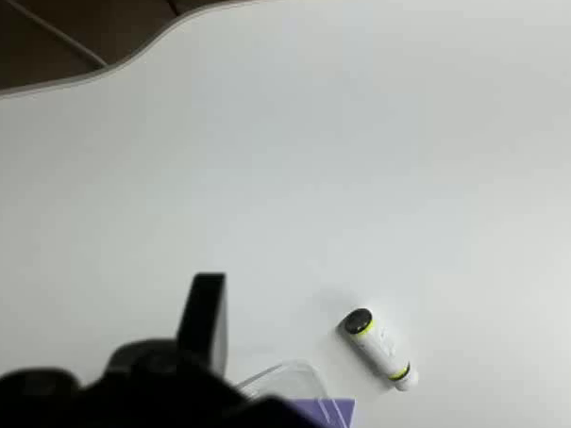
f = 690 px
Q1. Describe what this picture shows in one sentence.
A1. A dark gripper reaches in from the lower left over a white tabletop, where a small white cylindrical object with a black end and yellow-green bands lies near a clear plastic item and something purple.

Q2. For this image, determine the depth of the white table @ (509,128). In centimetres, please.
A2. 50.4 centimeters

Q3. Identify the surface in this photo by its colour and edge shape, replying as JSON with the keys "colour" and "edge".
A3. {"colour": "white", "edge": "curved"}

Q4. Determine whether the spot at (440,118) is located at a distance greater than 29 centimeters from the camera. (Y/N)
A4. Y

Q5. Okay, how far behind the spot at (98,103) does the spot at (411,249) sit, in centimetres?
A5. 8.2 centimeters

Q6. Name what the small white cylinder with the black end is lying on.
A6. The white tabletop

